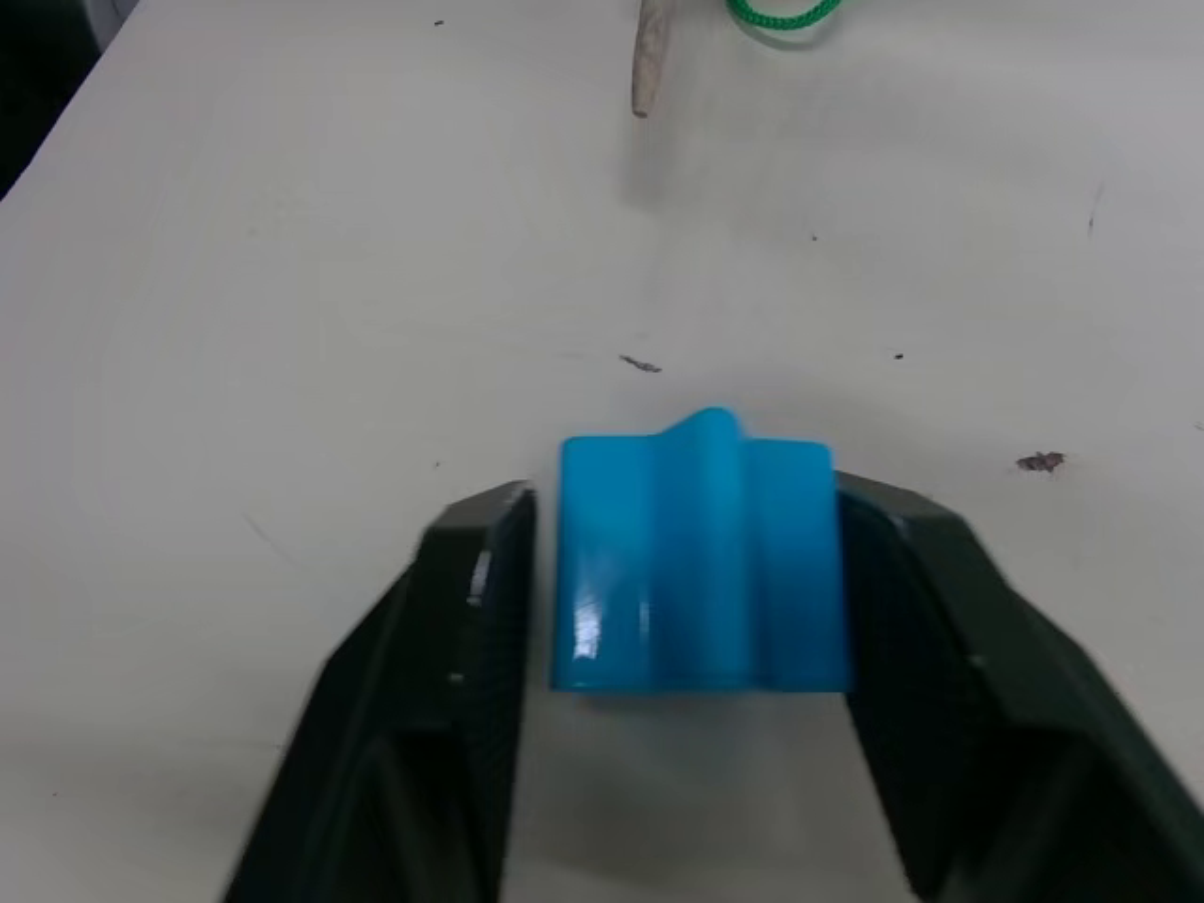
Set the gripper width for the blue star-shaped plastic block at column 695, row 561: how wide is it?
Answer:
3.3 centimeters.
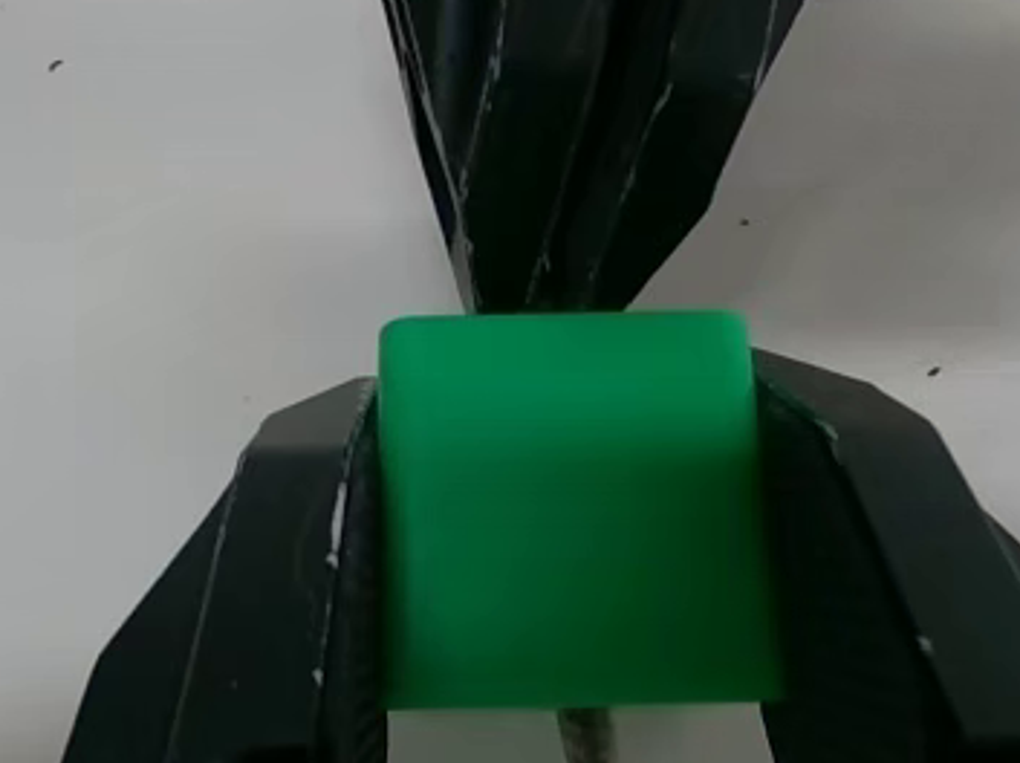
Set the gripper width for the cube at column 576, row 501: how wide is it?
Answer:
2.6 centimeters.
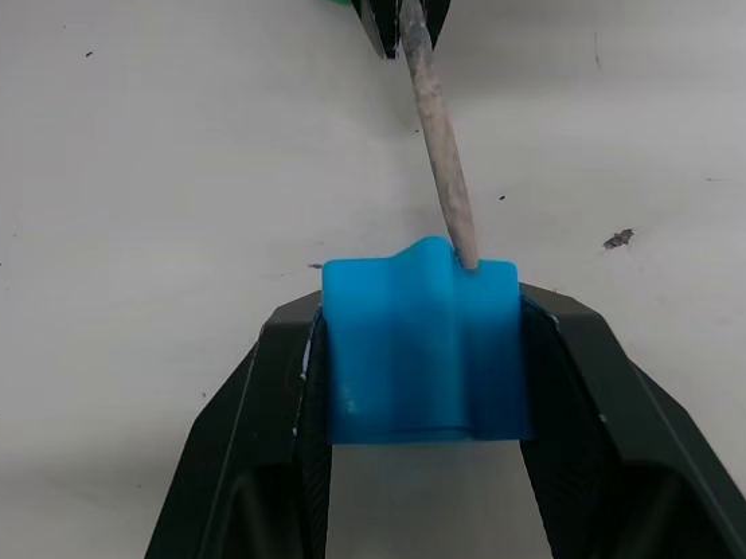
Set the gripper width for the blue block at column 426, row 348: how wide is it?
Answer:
2.9 centimeters.
